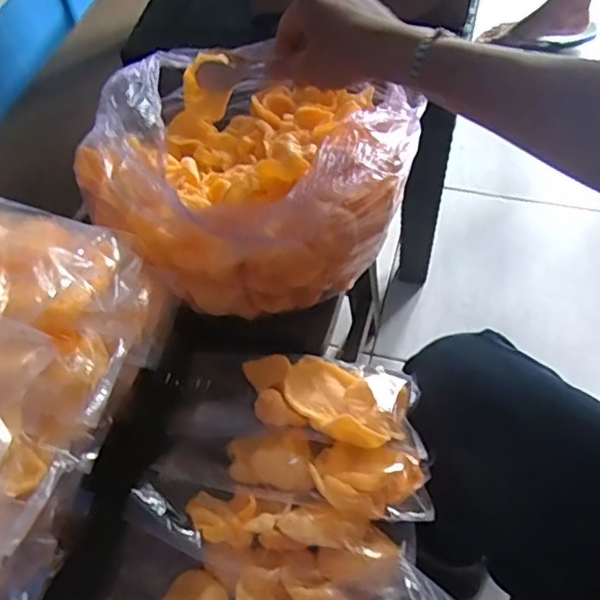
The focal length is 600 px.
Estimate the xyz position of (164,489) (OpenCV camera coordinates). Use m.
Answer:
(-0.095, 0.132, 0.416)

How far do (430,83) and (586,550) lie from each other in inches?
14.70

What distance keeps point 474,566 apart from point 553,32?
1.290m

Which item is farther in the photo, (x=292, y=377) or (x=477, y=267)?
(x=477, y=267)

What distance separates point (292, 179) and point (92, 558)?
13.15 inches

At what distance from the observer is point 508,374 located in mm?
484

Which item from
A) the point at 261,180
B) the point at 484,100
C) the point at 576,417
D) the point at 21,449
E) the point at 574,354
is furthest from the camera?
the point at 574,354

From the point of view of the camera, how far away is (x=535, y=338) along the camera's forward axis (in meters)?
1.042

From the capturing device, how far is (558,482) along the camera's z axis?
472 mm

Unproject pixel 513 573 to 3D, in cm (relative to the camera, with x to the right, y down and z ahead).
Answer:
(16.7, 21.4, 46.7)

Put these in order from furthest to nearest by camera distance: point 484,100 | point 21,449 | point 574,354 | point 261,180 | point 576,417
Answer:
point 574,354
point 261,180
point 576,417
point 484,100
point 21,449

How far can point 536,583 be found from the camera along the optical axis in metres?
0.463

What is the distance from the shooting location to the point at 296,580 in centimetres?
38.6

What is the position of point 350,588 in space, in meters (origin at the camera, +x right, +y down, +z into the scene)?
(0.033, 0.188, 0.388)

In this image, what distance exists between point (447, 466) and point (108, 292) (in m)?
0.303

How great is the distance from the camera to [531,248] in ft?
3.391

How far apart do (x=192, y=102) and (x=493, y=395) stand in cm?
36.3

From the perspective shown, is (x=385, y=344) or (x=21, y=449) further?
(x=385, y=344)

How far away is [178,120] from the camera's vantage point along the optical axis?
1.954 feet

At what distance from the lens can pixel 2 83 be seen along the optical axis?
1.112m

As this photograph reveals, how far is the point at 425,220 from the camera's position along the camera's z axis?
0.984 metres

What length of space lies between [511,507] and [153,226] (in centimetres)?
36.5

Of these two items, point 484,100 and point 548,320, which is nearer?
point 484,100
